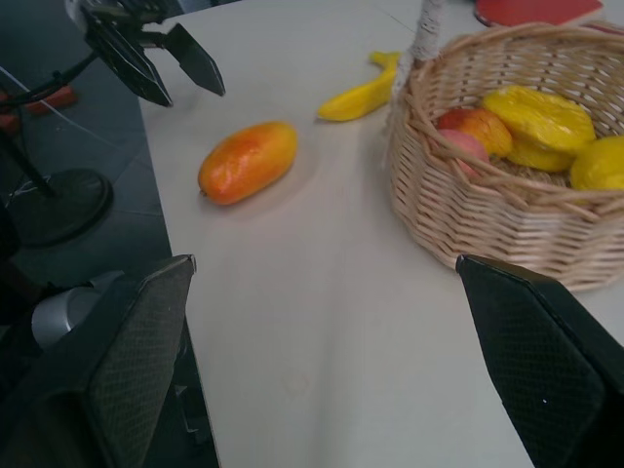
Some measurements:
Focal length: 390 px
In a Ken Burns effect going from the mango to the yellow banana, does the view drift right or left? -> right
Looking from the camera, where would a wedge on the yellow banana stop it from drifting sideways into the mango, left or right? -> left
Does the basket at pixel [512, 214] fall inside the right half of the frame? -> yes
